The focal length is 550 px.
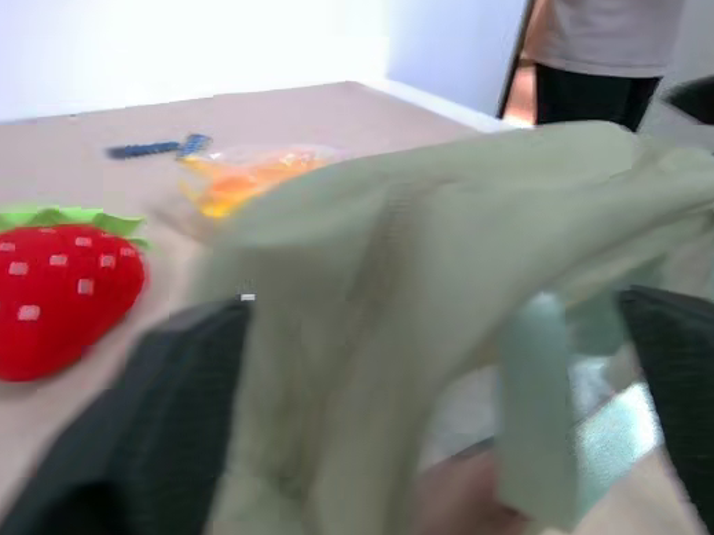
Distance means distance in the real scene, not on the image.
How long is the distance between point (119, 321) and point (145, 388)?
28.0cm

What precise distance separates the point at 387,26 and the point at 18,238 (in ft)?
2.45

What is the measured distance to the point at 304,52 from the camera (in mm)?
792

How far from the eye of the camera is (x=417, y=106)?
0.85m

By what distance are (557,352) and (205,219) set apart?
0.34 meters

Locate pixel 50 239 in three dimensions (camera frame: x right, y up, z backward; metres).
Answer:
(-0.158, 0.014, -0.289)

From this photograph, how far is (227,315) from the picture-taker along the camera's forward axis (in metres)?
0.09

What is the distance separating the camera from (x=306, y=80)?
814mm

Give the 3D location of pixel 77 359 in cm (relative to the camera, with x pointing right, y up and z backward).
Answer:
(-14.6, -4.9, -29.2)

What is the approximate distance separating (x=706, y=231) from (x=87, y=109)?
0.61 m

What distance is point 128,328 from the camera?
32.0cm

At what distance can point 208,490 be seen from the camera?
7.7cm

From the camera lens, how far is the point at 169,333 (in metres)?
0.08

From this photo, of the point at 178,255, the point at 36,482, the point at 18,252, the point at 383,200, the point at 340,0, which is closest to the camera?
the point at 36,482

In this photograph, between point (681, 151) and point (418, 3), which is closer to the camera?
point (681, 151)

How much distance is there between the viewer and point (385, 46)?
0.91 metres

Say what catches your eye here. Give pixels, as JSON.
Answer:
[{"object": "person", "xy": [608, 18]}]
